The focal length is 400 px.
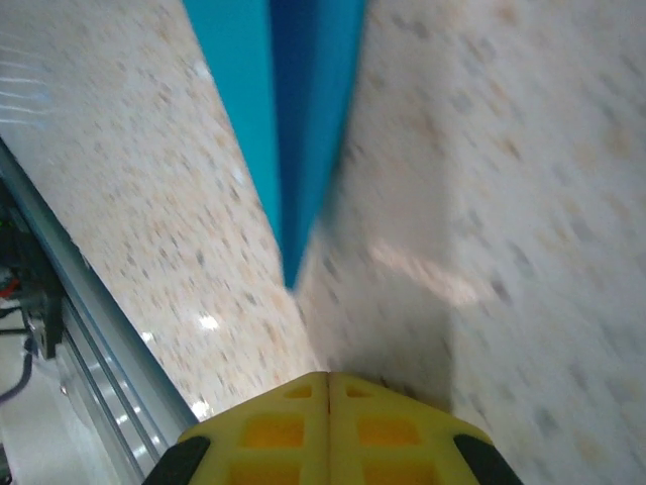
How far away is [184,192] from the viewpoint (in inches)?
5.33

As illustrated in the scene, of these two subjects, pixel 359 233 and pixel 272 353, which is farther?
pixel 272 353

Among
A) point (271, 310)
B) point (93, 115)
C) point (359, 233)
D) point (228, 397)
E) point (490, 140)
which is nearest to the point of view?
point (490, 140)

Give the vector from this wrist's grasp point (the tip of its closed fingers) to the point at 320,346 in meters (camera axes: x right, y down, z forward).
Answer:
(-0.002, -0.010, 0.005)

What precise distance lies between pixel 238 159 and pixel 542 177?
0.258 ft

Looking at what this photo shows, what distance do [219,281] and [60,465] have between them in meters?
0.342

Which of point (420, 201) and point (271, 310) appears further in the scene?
point (271, 310)

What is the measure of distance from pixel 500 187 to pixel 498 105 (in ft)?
0.043

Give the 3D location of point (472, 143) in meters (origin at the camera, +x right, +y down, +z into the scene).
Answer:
(0.025, -0.017, 0.066)

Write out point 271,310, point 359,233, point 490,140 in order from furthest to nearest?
point 271,310 > point 359,233 > point 490,140

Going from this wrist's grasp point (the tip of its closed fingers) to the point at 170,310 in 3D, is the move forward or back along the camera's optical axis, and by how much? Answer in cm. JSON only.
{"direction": "forward", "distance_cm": 6.2}

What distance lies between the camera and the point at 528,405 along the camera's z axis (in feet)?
0.215

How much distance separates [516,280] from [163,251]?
130 mm

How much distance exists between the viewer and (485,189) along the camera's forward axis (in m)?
0.066

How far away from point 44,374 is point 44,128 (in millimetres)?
214

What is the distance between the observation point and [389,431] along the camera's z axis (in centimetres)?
7.3

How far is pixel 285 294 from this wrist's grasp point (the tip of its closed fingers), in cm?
2.8

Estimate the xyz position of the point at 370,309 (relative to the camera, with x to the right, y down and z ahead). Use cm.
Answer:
(1.0, 1.4, 8.6)

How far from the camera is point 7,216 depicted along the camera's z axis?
0.331 metres

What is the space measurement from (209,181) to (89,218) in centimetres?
12.4

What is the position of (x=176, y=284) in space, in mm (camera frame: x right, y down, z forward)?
(-56, 14, 149)

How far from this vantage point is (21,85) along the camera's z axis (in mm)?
275

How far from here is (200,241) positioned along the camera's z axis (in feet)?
0.434

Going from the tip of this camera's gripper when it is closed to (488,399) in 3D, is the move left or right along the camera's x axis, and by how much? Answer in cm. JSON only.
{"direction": "right", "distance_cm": 2.8}

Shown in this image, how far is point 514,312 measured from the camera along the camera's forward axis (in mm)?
65

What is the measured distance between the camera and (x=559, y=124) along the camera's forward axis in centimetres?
5.7
